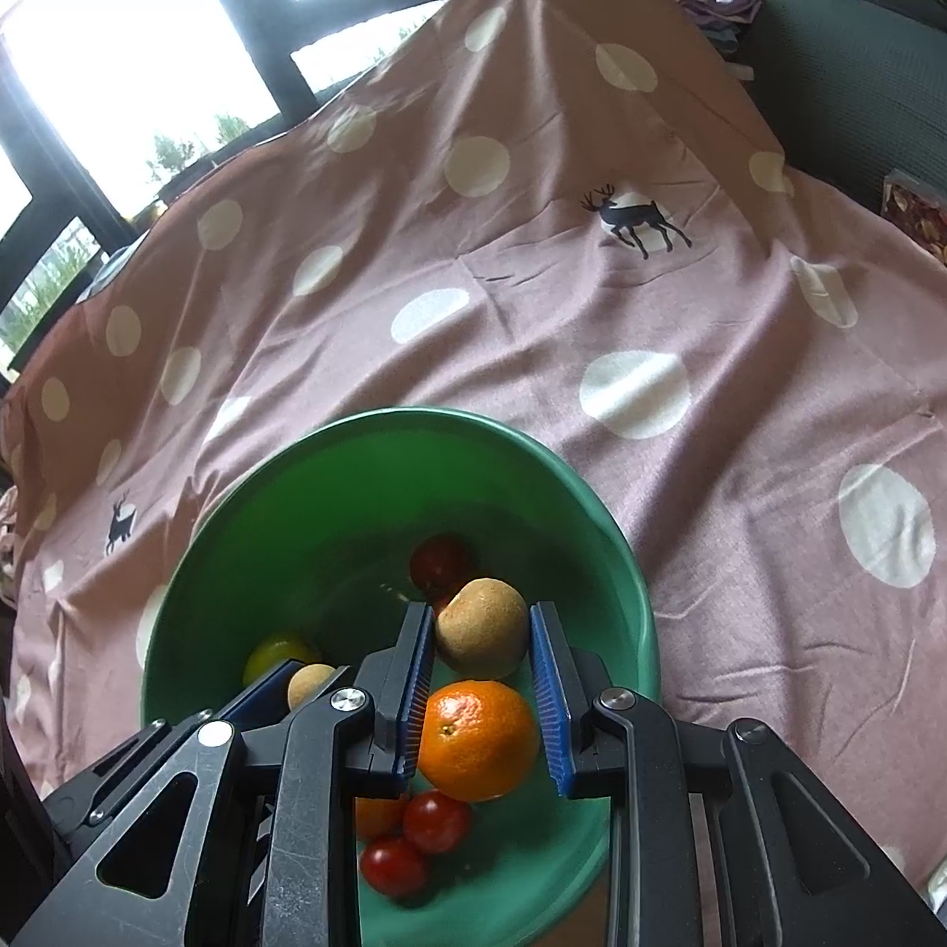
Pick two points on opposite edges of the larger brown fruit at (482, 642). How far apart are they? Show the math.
Actual span: about 2.7 cm
Opposite edges: (482, 578), (482, 679)
Apparent span = 679 - 578 = 101 px
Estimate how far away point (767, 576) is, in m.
0.161
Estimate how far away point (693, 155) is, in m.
0.280
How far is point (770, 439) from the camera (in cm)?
19.8
